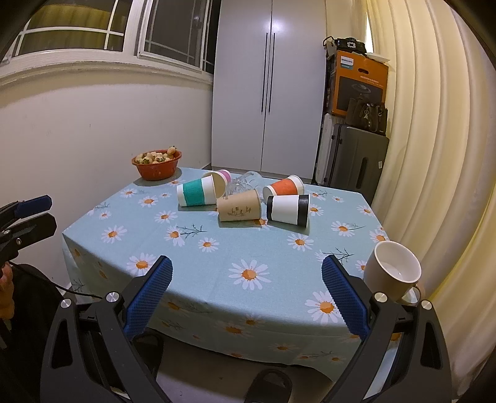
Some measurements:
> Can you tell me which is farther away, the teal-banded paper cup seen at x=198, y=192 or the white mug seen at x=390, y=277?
the teal-banded paper cup
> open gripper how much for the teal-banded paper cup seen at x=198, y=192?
59 millimetres
